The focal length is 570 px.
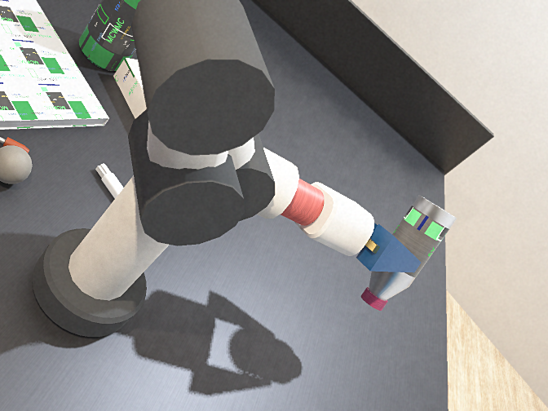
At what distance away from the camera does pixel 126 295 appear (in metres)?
0.553

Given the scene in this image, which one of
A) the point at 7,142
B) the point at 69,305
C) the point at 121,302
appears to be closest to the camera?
the point at 69,305

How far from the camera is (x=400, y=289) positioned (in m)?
0.677

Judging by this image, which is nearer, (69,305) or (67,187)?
(69,305)

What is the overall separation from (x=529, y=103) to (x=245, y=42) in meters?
2.595

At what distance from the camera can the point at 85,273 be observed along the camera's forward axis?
51.3 cm

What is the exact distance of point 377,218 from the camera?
3.549 ft

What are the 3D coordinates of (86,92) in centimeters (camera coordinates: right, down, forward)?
(-24.4, -14.7, 73.4)

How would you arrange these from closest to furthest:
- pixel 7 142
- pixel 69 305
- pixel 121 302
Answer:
pixel 69 305
pixel 121 302
pixel 7 142

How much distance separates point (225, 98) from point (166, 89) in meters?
0.038

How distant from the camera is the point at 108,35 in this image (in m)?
0.772

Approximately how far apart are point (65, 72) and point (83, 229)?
0.267m

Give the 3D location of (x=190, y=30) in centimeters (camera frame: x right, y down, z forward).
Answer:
(-5.0, -10.6, 34.2)

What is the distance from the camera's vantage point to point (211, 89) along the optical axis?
1.127ft

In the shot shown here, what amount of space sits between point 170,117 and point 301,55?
1.047 metres

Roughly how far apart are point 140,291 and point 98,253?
0.086 metres

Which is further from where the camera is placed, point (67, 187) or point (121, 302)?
point (67, 187)

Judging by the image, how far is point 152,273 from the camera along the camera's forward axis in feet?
2.099

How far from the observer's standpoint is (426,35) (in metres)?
2.764

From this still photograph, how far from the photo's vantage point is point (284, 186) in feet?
1.820

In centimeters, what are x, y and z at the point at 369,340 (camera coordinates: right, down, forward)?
(13.7, 19.5, 82.9)

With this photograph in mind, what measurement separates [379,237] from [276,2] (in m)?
0.936
